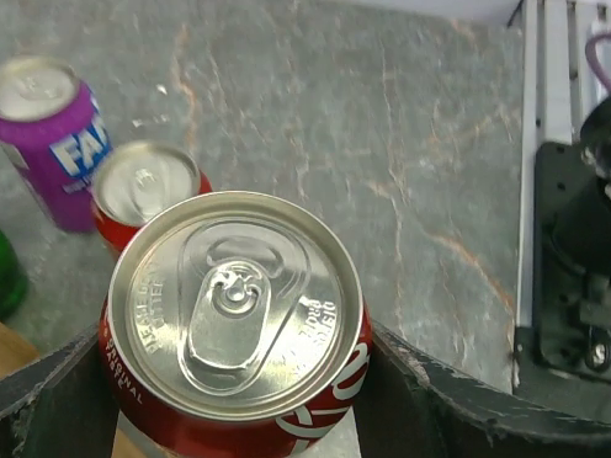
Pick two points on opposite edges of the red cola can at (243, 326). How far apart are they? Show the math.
True size: about 5.9 cm
Opposite edges: (103, 363), (363, 295)
Apparent size = sqrt((363 - 103)^2 + (363 - 295)^2) = 269 px
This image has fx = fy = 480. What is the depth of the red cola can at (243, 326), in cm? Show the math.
Distance from the camera = focal length * true size / apparent size = 480 * 5.9 / 269 = 10.5 cm
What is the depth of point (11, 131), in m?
0.273
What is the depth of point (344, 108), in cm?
42.7
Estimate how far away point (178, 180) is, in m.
0.245
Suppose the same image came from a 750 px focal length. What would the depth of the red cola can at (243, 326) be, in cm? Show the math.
Distance from the camera = focal length * true size / apparent size = 750 * 5.9 / 269 = 16.4 cm
